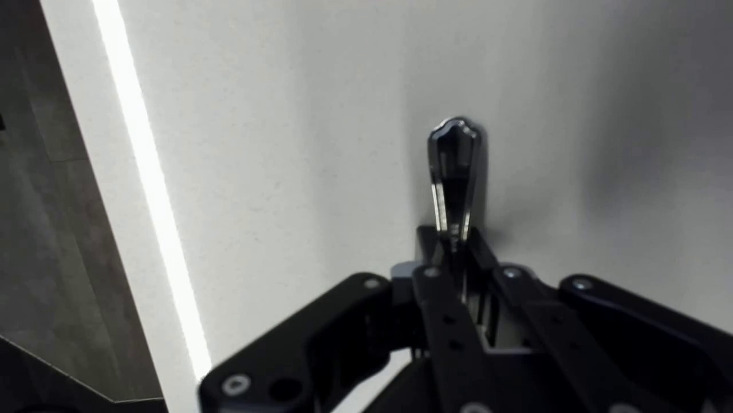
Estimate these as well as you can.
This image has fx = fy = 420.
Estimate the camera's range to the silver spatula near <456, 167>. Report lengths in mm. approx. 160 mm
Can you tell me which is farther away, the spot at <426, 312> or the spot at <434, 230>? the spot at <434, 230>
Which one is farther, camera-wise: the spot at <347, 260> or the spot at <418, 71>? the spot at <347, 260>
Give the 3D distance separating the silver spatula near <456, 167> and the spot at <426, 312>. Report lengths in mm. approx. 74 mm
What's the depth of the spot at <97, 156> in this frame, in mm? approx. 160 mm
Depth to the spot at <636, 162>, please. Report lengths in mm. approx. 162 mm
For this image, determine the depth of the spot at <287, 167>. Report lengths in mm. approx. 162 mm
